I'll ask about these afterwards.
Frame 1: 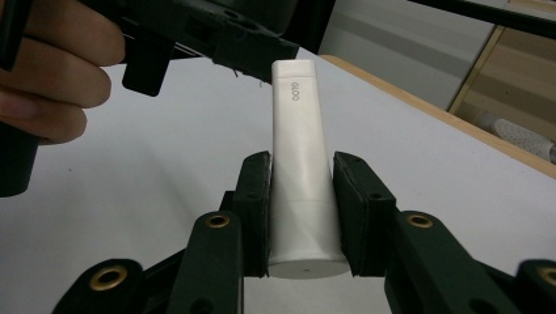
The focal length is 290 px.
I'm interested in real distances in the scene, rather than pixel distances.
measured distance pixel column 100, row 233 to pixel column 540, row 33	1195 mm
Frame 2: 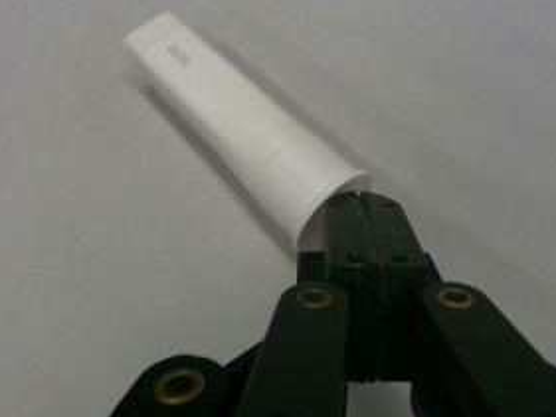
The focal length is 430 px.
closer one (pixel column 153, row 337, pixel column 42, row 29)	Pixel column 153, row 337
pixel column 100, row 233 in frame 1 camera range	190 mm
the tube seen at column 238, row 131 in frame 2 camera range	106 mm
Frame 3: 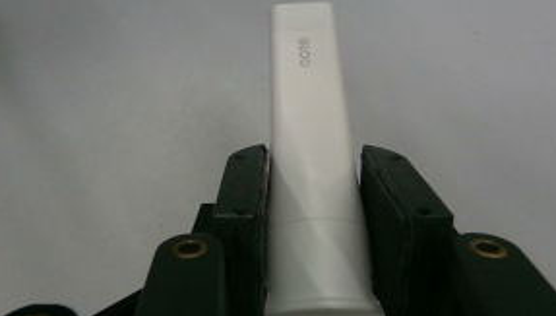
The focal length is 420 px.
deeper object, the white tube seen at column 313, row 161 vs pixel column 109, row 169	Pixel column 109, row 169
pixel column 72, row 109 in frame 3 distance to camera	186 mm
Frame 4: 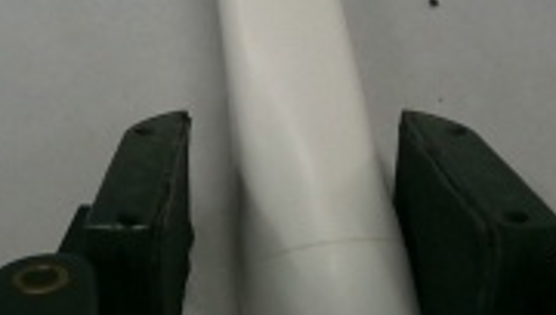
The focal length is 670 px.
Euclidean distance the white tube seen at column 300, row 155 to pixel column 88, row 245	28 mm
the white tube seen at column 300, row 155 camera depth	82 mm
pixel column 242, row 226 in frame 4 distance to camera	86 mm
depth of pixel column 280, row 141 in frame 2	99 mm
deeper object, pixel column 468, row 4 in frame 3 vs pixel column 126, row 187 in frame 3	Pixel column 468, row 4 in frame 3
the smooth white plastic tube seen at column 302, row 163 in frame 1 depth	84 mm
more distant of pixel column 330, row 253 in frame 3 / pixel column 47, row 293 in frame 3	Pixel column 47, row 293 in frame 3
